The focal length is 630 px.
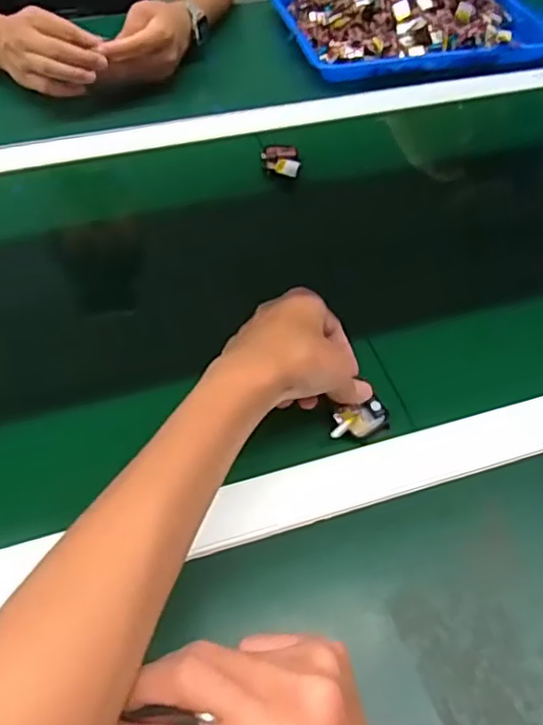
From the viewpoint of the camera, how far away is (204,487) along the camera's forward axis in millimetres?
297

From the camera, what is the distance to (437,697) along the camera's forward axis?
345 mm

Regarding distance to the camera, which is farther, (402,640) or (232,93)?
(232,93)

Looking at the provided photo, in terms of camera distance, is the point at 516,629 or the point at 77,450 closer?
the point at 516,629

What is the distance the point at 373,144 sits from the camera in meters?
0.959

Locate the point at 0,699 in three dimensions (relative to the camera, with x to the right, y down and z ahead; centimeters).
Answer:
(-9.0, 11.1, 20.7)

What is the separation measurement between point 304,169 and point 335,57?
21.4 cm

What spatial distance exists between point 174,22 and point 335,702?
0.697 metres

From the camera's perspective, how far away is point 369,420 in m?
0.452

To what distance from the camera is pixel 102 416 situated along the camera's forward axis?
0.581 meters

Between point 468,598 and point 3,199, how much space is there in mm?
782

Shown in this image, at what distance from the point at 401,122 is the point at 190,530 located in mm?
802

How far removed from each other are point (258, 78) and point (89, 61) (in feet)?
0.708

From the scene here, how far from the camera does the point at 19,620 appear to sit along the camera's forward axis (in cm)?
23.2

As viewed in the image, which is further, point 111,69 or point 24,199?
point 24,199

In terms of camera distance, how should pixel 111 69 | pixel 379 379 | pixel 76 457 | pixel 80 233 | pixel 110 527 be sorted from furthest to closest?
pixel 80 233
pixel 111 69
pixel 76 457
pixel 379 379
pixel 110 527

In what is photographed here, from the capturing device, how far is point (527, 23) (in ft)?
2.722

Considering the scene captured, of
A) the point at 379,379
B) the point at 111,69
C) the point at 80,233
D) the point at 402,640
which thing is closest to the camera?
the point at 402,640

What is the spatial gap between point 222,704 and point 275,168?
1.651 feet

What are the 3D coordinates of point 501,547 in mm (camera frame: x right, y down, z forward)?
(144, 115, 392)

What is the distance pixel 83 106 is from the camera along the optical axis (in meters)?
0.749

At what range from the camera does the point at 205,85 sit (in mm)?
766

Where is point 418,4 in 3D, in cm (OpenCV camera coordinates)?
(18.2, -44.3, 77.3)
